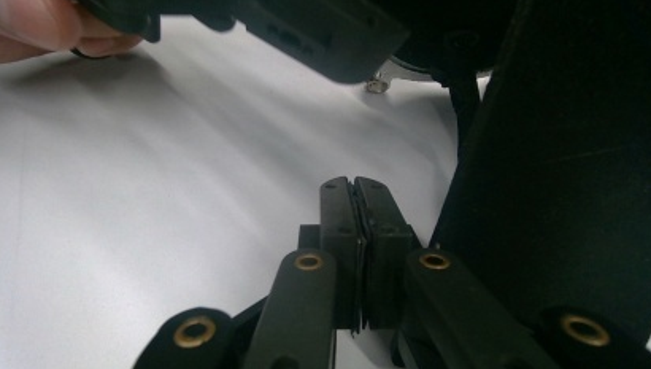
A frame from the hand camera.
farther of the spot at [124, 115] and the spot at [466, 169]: the spot at [124, 115]
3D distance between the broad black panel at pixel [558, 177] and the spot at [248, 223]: 3.7 in
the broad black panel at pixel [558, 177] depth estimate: 2.9 in
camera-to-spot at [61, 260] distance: 4.6 in
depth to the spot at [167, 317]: 4.2 in
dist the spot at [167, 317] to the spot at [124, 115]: 3.8 in
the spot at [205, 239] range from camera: 4.7 in
